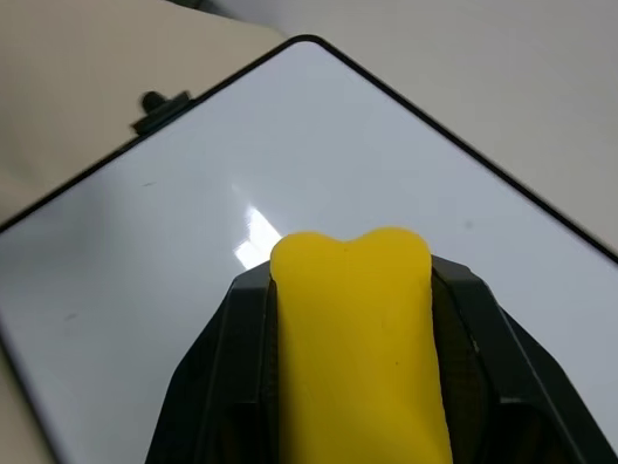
Which is closer to the camera if you compare point (455, 192) and point (315, 274)?
Point (315, 274)
How far does point (282, 117) lie from the point of view of this shot? No need to be exact. Spell it out.
Twenty-one centimetres
in the picture how much farther away point (19, 331) is than point (321, 401)
No need to be exact. Spell it out.
Nine centimetres
Find the depth of point (13, 377). No need to be exact. Spell it out.
Seventeen centimetres
I want to know how far point (260, 72) is from the camera. No need to be exact. Spell it out.
Twenty-three centimetres
Measure how far point (260, 72) and point (282, 117) are from each other. No need to be exact. Spell it out.
Three centimetres
How much is the distance from point (19, 331) to point (315, 274)? No need to be exact. Spell it out.
Fourteen centimetres
